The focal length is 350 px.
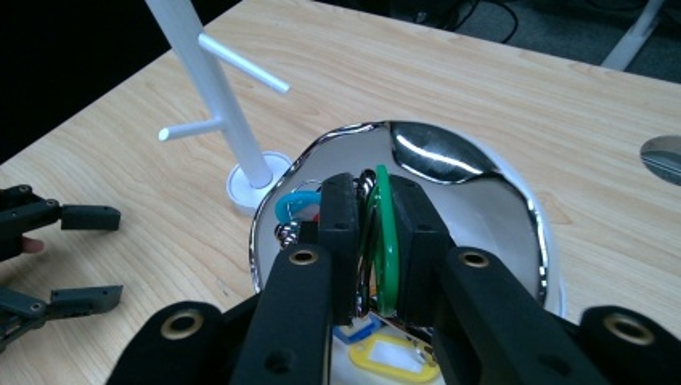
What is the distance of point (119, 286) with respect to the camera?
24.3 centimetres

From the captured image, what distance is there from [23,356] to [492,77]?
0.440m

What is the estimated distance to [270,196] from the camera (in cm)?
17.8

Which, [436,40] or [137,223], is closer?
[137,223]

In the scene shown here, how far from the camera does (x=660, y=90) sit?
286 mm

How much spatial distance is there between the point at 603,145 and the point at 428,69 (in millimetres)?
167

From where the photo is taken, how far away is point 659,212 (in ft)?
0.748

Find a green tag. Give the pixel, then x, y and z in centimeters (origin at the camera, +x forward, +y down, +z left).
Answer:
(386, 241), at (8.5, 1.2, -1.1)

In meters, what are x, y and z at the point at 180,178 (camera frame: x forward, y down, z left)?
(0.322, -0.012, 0.147)

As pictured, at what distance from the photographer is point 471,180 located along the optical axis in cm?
13.1

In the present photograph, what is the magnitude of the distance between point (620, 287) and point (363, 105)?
241mm

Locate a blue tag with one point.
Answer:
[293,206]

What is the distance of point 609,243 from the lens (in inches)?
8.72

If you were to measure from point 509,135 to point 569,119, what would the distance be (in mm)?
51

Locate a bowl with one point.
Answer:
[482,199]

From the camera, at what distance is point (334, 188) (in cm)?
10.1

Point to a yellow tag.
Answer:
(394,356)

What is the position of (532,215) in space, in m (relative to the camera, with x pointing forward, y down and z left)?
(0.129, 0.009, -0.071)

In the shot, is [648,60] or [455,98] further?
[648,60]

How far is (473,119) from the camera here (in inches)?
11.92

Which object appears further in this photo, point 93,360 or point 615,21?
point 615,21
